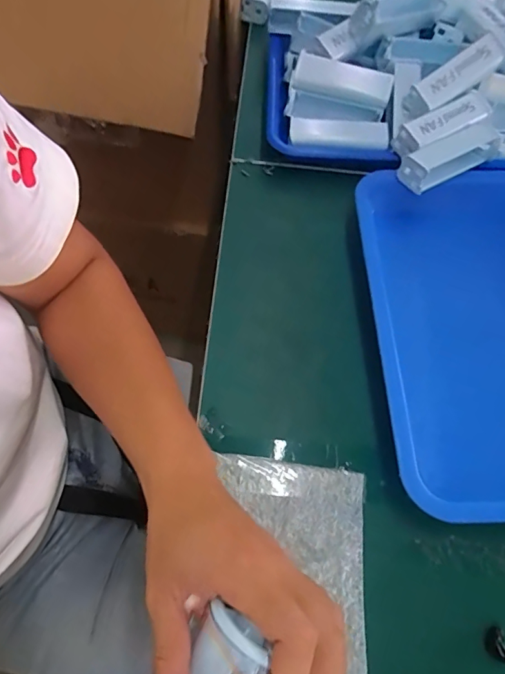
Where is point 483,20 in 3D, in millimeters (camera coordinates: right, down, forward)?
(236, -318, 505)

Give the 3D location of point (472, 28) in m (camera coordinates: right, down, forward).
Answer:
(0.223, -0.308, 0.499)

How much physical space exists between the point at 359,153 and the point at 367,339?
20.4 centimetres

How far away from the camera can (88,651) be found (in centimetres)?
37.0

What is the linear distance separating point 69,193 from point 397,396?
11.17 inches

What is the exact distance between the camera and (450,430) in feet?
1.714

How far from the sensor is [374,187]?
48.0 cm

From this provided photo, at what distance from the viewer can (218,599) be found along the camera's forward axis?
216 mm

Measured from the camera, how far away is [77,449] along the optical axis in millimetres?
429

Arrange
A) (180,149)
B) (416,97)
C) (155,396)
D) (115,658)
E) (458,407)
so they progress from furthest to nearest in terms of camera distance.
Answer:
(180,149), (458,407), (416,97), (115,658), (155,396)

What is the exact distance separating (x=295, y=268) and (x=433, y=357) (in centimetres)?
21.6

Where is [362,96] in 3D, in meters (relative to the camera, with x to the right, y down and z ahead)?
(0.113, -0.244, 0.498)

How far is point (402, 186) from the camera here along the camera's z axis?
0.460m

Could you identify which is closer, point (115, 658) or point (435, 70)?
point (115, 658)

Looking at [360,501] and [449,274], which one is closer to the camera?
[360,501]

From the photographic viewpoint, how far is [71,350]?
33.2 centimetres

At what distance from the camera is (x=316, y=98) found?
0.502 meters

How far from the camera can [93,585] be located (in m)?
0.407

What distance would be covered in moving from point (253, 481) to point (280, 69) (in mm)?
470

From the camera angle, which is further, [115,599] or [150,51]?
[150,51]

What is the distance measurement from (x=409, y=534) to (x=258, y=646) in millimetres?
177

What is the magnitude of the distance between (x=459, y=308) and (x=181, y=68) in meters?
0.410

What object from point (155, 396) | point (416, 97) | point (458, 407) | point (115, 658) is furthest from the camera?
point (458, 407)
